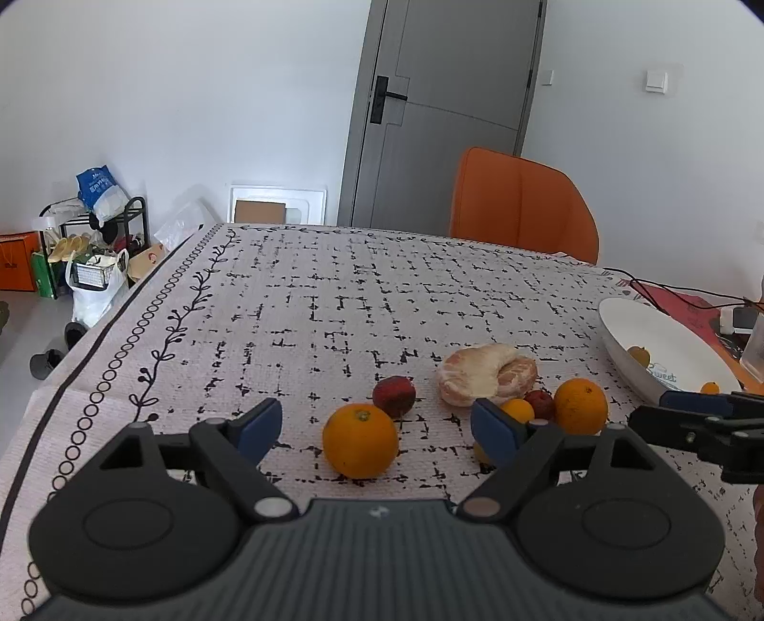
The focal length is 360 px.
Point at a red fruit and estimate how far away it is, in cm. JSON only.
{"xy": [394, 395], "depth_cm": 20.2}
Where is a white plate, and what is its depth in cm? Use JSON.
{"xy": [683, 361], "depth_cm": 30.6}
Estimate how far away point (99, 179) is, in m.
1.206
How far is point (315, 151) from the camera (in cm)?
151.2
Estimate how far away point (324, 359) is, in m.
0.240
